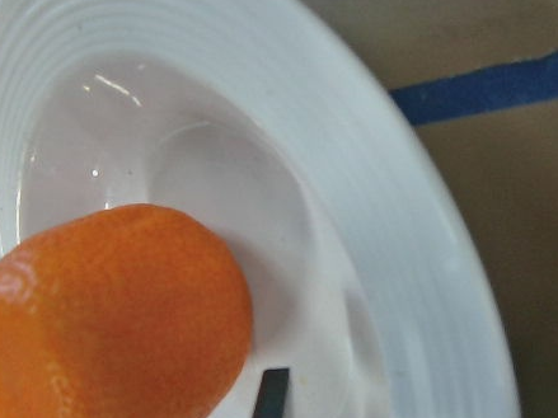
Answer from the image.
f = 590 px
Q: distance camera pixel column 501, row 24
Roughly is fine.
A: 12 cm
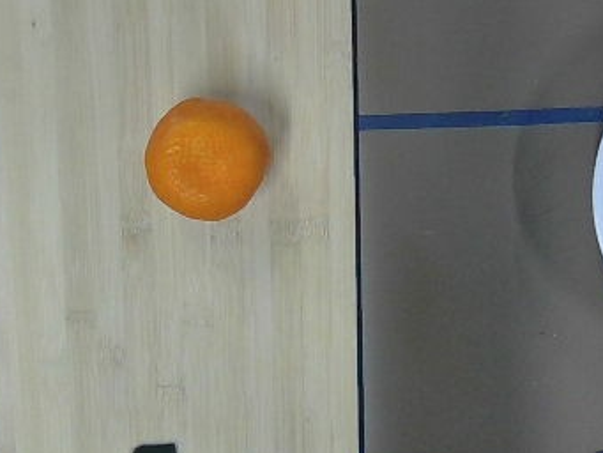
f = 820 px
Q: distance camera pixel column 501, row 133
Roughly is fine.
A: 53 cm
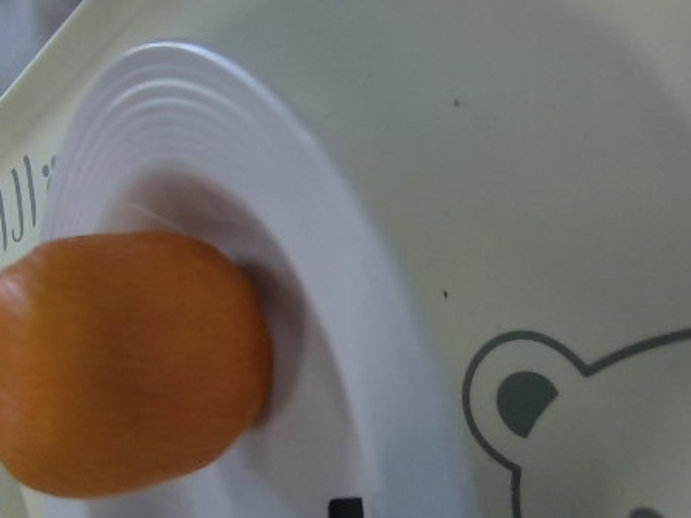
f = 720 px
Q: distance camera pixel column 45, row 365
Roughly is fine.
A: 17 cm
